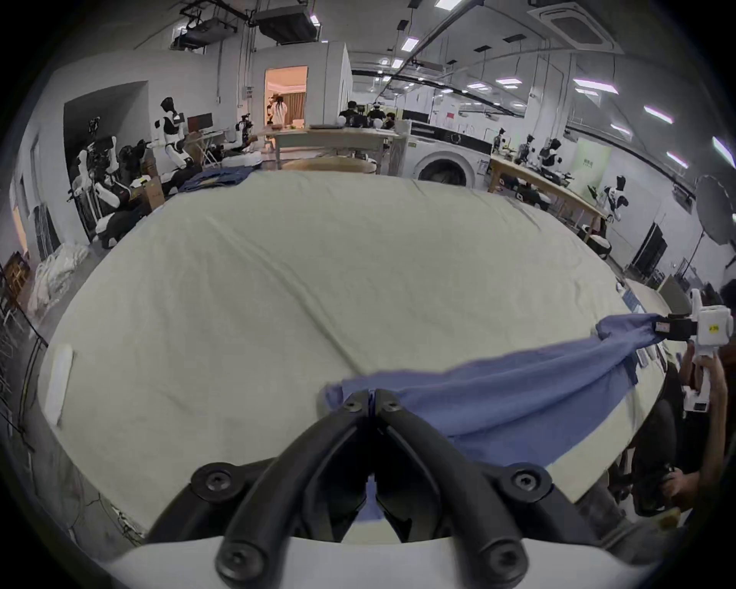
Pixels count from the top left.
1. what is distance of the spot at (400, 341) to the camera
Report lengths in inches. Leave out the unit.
10.4
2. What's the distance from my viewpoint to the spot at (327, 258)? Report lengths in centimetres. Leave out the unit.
36.5
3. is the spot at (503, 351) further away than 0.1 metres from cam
Yes.
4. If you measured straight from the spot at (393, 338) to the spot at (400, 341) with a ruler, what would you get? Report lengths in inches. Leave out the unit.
0.4
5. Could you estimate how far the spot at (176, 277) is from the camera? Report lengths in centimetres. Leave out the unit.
28.8
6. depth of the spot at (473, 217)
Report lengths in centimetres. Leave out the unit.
61.2
